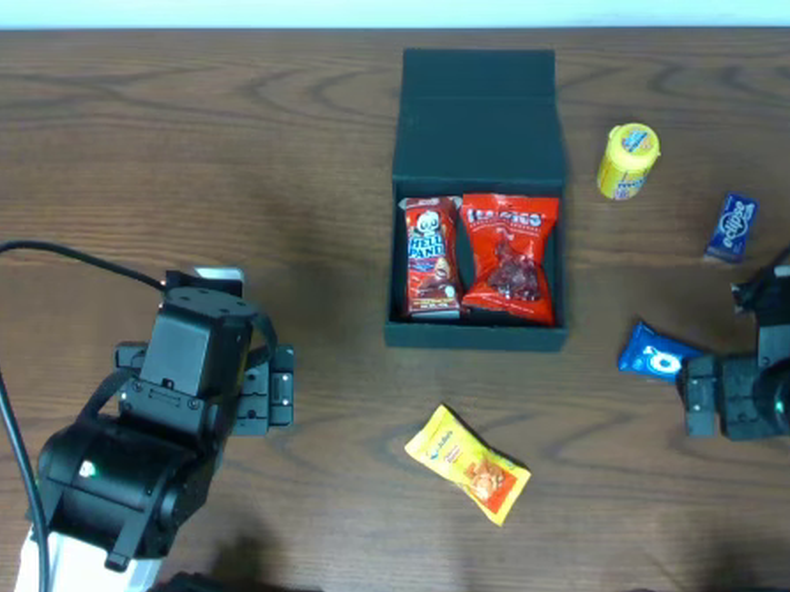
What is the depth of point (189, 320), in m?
0.481
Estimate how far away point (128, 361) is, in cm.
63.0
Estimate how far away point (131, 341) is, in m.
0.626
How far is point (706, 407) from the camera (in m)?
0.646
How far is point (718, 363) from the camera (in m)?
0.635
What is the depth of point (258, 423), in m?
0.632
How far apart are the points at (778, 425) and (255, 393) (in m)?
0.395
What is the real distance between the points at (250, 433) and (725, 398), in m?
0.371
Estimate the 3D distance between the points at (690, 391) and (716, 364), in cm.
2.9
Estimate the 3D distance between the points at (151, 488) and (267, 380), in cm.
18.8
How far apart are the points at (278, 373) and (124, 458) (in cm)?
20.5
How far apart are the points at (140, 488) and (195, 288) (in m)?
0.147
